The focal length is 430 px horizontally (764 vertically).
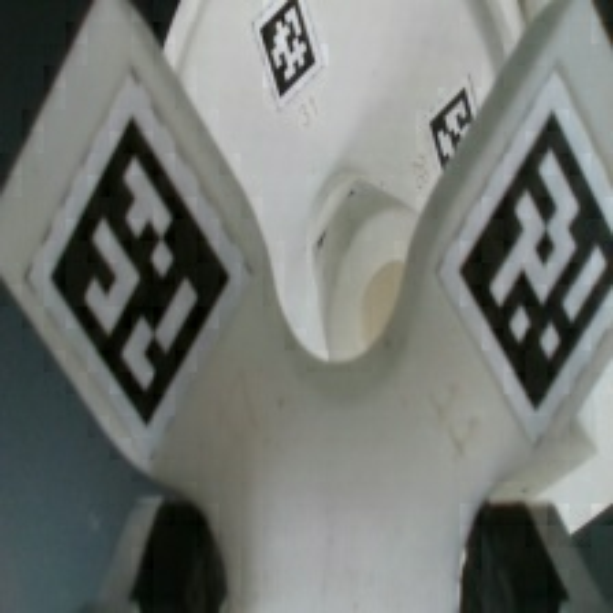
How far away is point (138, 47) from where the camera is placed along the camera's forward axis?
60 millimetres

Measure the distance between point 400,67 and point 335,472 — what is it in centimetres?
17.1

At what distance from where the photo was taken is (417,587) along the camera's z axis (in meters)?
0.077

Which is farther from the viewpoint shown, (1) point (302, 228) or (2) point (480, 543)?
(1) point (302, 228)

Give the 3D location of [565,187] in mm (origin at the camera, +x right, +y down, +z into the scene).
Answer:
(38, -9, 64)

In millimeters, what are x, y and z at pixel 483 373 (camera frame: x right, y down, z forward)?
(27, 6, 69)

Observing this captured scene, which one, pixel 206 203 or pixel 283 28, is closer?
pixel 206 203

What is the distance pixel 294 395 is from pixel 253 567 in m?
0.020

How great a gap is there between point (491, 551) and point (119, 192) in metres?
0.067

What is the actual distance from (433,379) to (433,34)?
0.173 m

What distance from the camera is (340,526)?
0.075m

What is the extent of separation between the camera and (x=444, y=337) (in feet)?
0.225

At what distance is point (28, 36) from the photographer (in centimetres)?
20.2

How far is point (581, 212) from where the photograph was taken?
65mm

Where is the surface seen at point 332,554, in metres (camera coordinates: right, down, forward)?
(0.004, 0.025, 0.075)

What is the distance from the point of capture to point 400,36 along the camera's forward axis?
215mm

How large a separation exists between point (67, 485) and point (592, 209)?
0.246 metres

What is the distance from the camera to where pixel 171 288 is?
0.215 ft

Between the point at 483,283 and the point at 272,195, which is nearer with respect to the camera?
the point at 483,283

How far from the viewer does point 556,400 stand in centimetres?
7.0

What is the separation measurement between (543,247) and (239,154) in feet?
0.558
